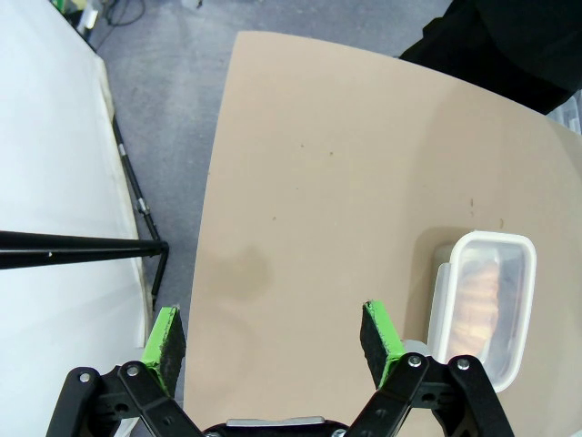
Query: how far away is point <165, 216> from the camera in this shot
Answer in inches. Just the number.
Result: 48.2
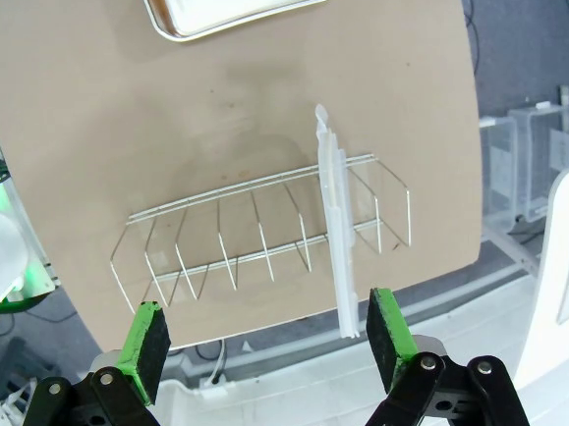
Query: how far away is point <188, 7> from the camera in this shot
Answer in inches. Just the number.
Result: 13.2
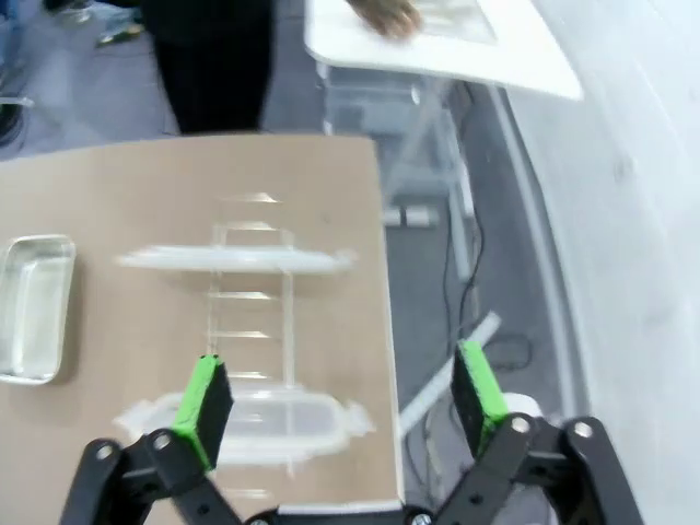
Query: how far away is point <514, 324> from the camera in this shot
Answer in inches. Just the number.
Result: 60.2
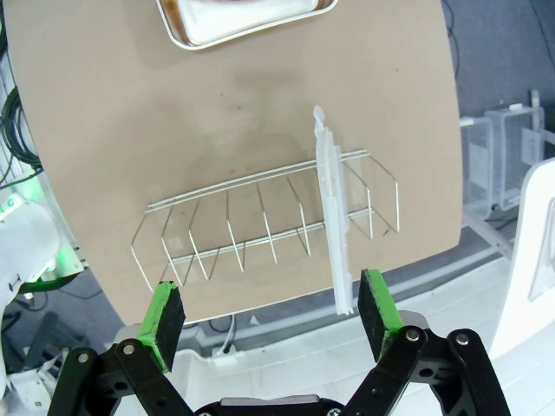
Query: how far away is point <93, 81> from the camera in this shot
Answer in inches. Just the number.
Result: 13.3
